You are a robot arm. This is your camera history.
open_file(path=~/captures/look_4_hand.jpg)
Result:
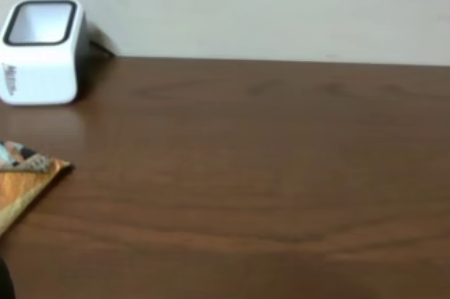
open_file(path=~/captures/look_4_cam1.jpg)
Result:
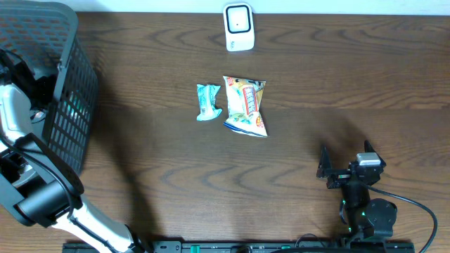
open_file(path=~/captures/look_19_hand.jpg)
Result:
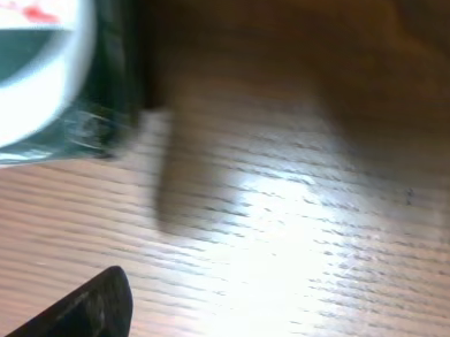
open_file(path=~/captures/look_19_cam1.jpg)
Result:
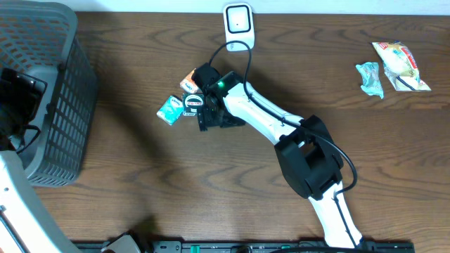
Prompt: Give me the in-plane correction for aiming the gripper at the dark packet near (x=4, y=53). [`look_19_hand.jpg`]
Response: 4.8 cm left, 6.0 cm up

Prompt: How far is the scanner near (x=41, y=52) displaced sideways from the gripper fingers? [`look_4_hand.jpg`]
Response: 20.1 cm left

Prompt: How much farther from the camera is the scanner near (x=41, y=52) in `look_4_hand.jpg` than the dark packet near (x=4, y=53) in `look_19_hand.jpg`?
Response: 40.3 cm

